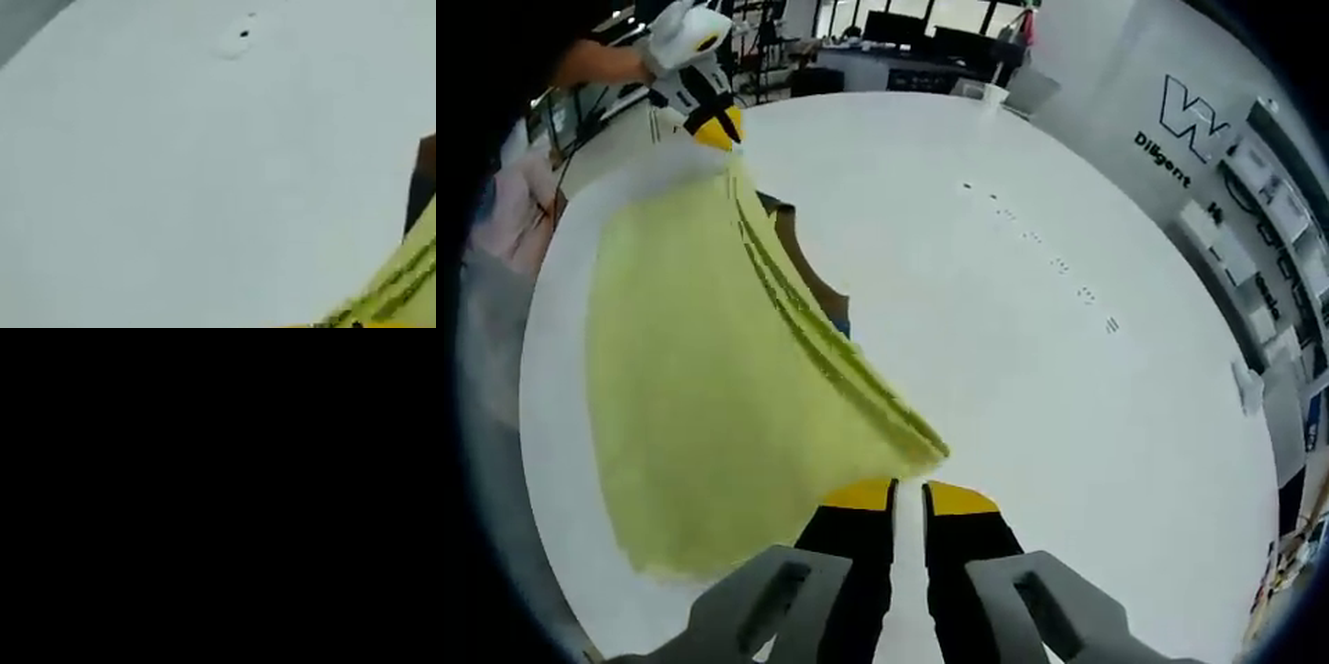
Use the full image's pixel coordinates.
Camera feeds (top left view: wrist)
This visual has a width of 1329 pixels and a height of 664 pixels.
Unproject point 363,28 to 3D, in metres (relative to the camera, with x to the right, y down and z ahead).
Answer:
(0.119, -0.119, 0.261)

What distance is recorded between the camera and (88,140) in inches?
12.51

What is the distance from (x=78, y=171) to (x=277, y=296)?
0.215 metres

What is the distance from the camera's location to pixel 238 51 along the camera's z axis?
0.303 meters

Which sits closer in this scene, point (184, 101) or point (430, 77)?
point (430, 77)

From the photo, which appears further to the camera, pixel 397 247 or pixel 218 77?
pixel 218 77

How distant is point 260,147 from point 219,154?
2.9 cm

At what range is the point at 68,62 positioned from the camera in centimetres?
46.2

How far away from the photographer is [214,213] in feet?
0.698

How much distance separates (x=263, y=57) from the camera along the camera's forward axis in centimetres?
28.3

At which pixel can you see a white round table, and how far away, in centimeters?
[180, 151], 25.5 centimeters

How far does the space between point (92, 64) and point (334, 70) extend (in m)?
0.314

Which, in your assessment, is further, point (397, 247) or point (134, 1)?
point (134, 1)

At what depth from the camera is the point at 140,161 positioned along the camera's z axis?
0.880 feet

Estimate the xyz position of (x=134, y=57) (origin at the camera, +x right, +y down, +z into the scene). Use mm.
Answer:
(-103, -117, 376)

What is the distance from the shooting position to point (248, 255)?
187mm

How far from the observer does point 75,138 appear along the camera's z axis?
331 mm

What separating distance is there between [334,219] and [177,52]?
244mm
